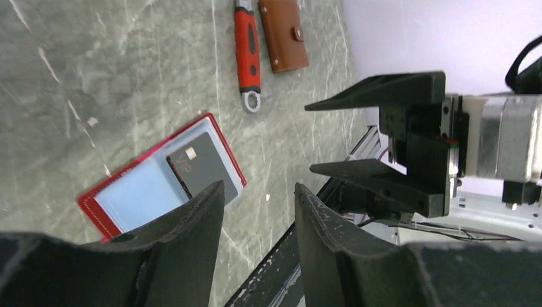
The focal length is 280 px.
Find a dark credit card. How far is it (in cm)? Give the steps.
Location: (194, 161)
Opposite edges: (183, 187), (223, 164)
Size in pixels = sqrt((223 - 183)^2 + (187 - 164)^2) = 46 px
True size: about 5.1 cm
Distance from the camera = focal length * true size / size in pixels = 280 * 5.1 / 46 = 31.0 cm
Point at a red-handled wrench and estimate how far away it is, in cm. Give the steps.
Location: (247, 48)
Opposite edges: (236, 56), (259, 55)
Size in pixels = sqrt((259 - 236)^2 + (56 - 55)^2) = 23 px
True size: about 3.2 cm
Distance from the camera = focal length * true size / size in pixels = 280 * 3.2 / 23 = 39.0 cm
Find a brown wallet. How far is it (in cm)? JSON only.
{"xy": [277, 39], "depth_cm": 40.3}
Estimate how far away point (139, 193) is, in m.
0.248
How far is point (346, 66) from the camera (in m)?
0.631
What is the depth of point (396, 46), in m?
0.649
